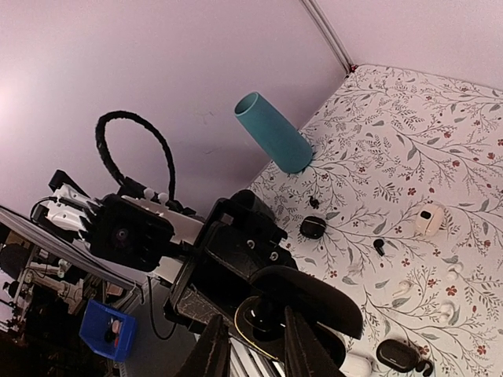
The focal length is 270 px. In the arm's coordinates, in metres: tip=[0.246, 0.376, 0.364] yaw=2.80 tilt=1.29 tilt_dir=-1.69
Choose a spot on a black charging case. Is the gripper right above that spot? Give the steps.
Black charging case: pixel (398, 356)
Going straight down, the gripper lands at: (400, 356)
Gap right in the picture ~ -0.003 m
Gap up in the picture ~ 0.000 m
Picture right, in the arm's axes = (cos(yaw), sin(yaw)) = (cos(2.80), sin(2.80)) = (-0.942, 0.335)
Picture up, in the arm's axes = (-sin(yaw), cos(yaw)) = (-0.335, -0.942)
Move = gap right * picture right + gap up * picture up = -0.003 * (-0.942, 0.335) + 0.000 * (-0.335, -0.942) = (0.003, -0.001) m
New position = tip + move = (0.246, 0.376) + (0.003, -0.001) = (0.249, 0.375) m
Distance to move = sqrt(0.003**2 + (-0.001)**2) = 0.003 m
Lined up (within 0.02 m)? 0.003 < 0.02, so yes
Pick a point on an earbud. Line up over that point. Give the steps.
Earbud: pixel (423, 363)
Going straight down, the gripper lands at: (400, 356)
Gap right in the picture ~ 0.027 m
Gap up in the picture ~ -0.020 m
Picture right, in the arm's axes = (cos(yaw), sin(yaw)) = (cos(2.80), sin(2.80)) = (-0.942, 0.335)
Picture up, in the arm's axes = (-sin(yaw), cos(yaw)) = (-0.335, -0.942)
Move = gap right * picture right + gap up * picture up = 0.027 * (-0.942, 0.335) + (-0.020) * (-0.335, -0.942) = (-0.019, 0.028) m
New position = tip + move = (0.246, 0.376) + (-0.019, 0.028) = (0.227, 0.404) m
Distance to move = sqrt((-0.019)**2 + 0.028**2) = 0.034 m
Lined up to begin with (within 0.02 m)? 0.034 >= 0.02, so no
